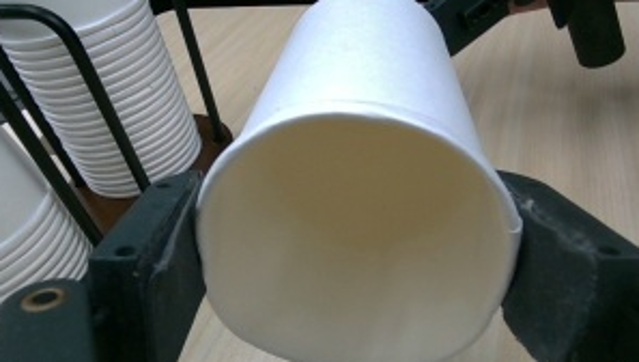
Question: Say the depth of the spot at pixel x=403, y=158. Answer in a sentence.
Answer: The spot at pixel x=403, y=158 appears at a camera distance of 2.9 inches.

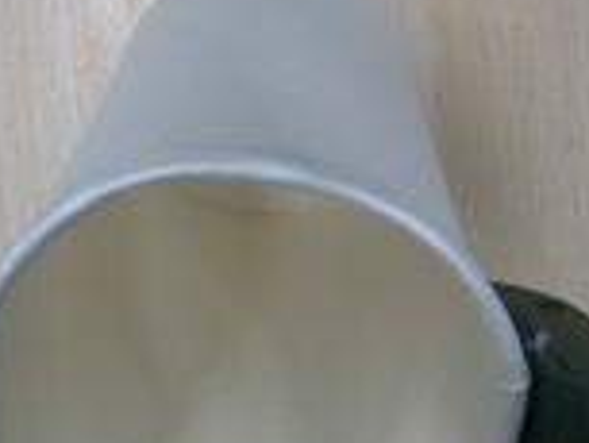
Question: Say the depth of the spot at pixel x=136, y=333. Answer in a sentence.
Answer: The spot at pixel x=136, y=333 appears at a camera distance of 4.7 inches.

